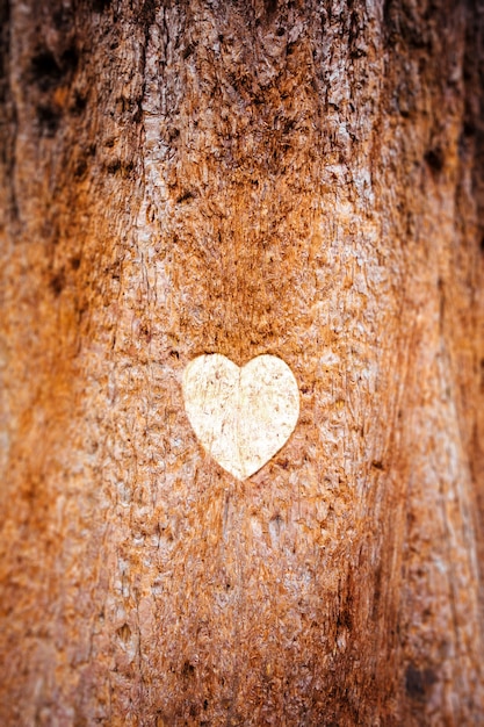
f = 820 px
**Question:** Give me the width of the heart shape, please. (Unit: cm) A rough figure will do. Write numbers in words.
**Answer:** nine centimetres

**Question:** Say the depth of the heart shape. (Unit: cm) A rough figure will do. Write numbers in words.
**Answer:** sixty-six centimetres

